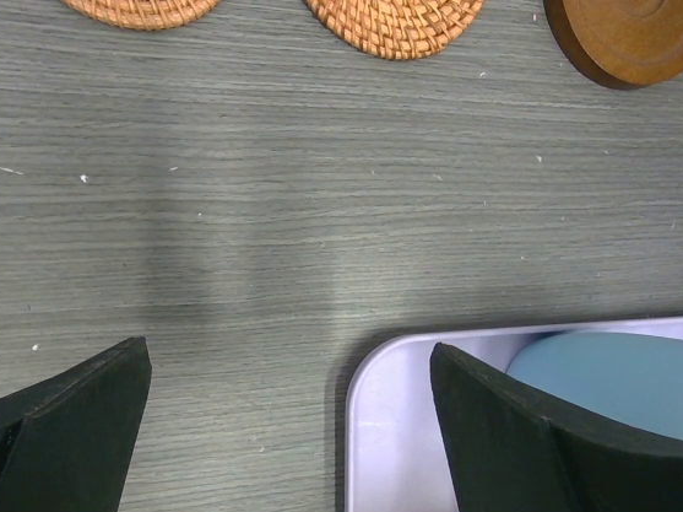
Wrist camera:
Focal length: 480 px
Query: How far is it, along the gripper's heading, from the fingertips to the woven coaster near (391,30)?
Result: Ignoring sideways offset, the woven coaster near (391,30) is ahead of the fingertips along the approach axis by 15.1cm.
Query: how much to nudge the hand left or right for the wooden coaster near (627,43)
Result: The lateral shift required before the jaws line up with the wooden coaster near (627,43) is 17.4cm right.
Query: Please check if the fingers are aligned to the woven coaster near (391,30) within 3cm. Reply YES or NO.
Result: NO.
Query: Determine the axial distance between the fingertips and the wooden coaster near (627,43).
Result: The axial distance from the jaws to the wooden coaster near (627,43) is 17.8cm.
